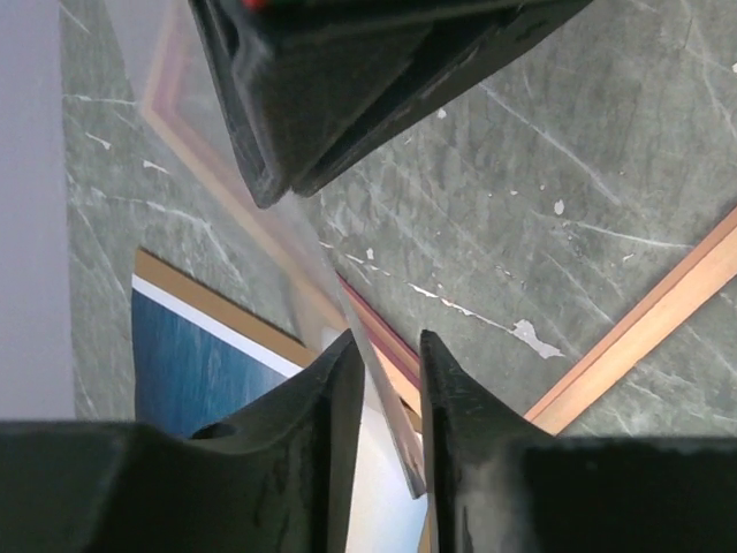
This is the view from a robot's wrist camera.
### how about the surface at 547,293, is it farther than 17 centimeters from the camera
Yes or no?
yes

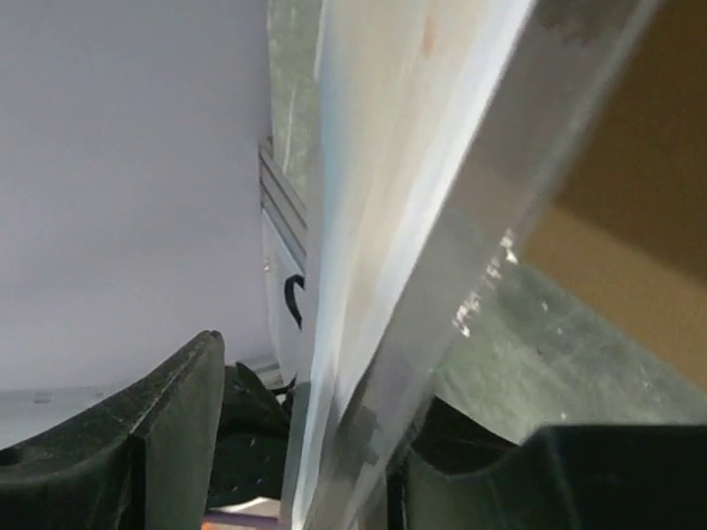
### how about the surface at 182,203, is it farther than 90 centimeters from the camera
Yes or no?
no

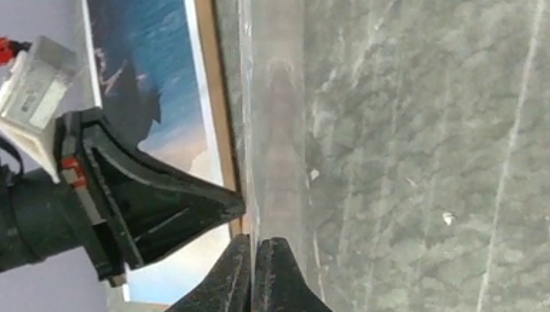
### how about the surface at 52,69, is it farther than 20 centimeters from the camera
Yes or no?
yes

